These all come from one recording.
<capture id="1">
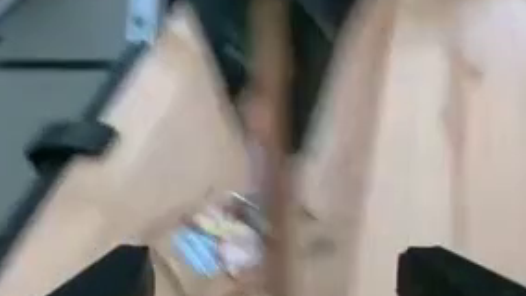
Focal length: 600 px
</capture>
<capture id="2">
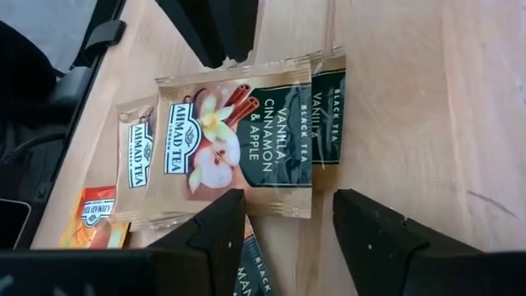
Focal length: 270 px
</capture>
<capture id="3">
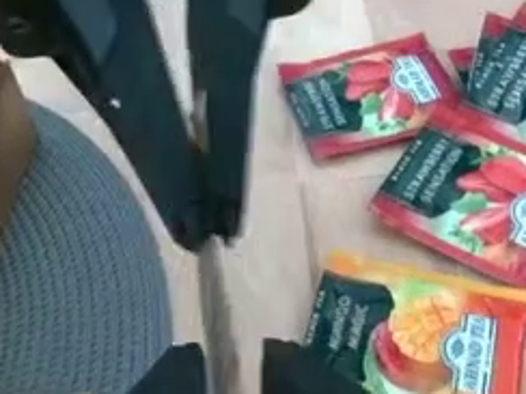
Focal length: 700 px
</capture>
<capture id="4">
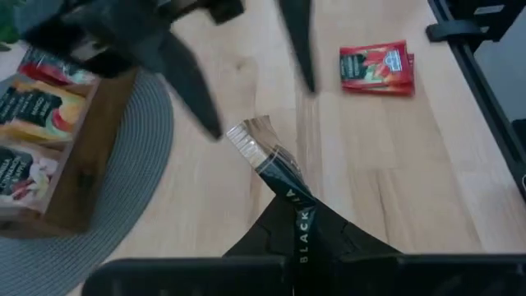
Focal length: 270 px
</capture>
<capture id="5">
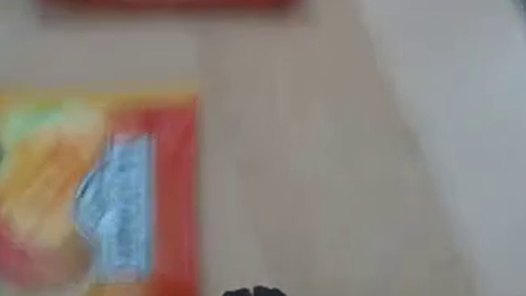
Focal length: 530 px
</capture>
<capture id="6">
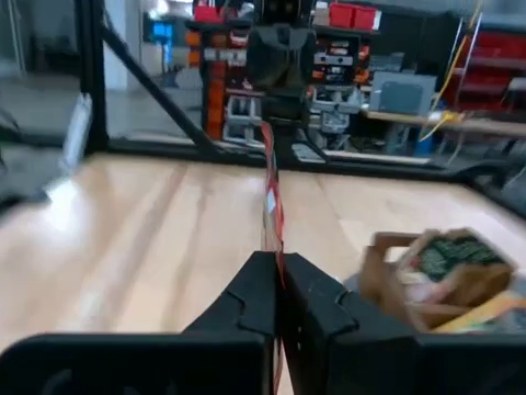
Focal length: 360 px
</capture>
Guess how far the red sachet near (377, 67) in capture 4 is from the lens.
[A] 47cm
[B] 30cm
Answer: B
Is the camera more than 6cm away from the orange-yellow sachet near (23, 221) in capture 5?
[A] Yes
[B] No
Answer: A
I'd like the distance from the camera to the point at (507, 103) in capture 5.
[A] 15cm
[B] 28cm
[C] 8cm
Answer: A
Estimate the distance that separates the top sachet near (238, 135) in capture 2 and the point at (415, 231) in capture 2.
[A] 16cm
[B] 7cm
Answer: B
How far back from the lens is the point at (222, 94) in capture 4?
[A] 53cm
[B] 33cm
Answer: B
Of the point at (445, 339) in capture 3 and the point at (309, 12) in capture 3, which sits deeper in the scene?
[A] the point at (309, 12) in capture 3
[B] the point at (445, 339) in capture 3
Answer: A
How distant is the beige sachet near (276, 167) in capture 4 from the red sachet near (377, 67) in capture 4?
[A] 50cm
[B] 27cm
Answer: B
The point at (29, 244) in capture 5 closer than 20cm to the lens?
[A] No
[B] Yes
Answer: B
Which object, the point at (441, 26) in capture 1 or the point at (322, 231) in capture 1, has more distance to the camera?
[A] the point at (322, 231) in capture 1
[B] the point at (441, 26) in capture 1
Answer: B
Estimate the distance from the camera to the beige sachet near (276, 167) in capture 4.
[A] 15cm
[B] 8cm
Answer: B
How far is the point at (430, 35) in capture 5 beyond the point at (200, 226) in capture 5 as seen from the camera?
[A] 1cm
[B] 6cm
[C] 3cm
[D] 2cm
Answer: C
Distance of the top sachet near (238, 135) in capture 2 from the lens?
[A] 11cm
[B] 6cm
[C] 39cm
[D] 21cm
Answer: A
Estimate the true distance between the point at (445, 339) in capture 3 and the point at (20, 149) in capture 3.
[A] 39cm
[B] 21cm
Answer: B
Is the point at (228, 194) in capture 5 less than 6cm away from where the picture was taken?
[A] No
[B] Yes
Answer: A
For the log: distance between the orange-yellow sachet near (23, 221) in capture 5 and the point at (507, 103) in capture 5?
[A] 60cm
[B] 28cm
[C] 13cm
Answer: C
